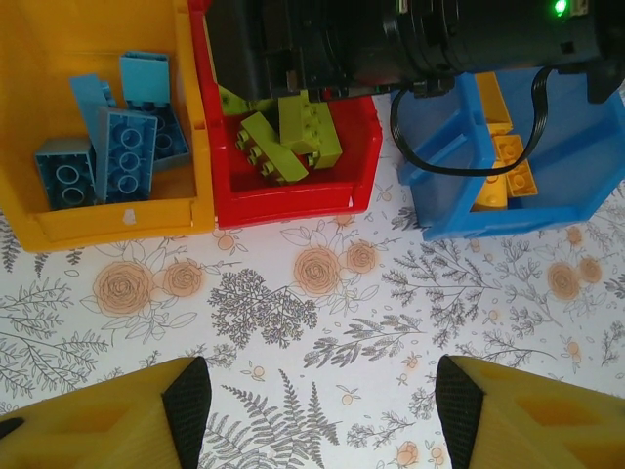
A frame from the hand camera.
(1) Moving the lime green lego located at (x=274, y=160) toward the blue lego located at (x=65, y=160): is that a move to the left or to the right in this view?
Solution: left
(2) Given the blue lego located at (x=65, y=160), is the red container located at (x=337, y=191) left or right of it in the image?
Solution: right
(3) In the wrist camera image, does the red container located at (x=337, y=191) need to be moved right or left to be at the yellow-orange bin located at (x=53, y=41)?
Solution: left
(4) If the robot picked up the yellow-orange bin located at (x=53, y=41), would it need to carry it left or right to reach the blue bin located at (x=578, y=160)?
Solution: right
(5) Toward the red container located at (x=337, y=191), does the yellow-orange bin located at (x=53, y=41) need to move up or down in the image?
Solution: down
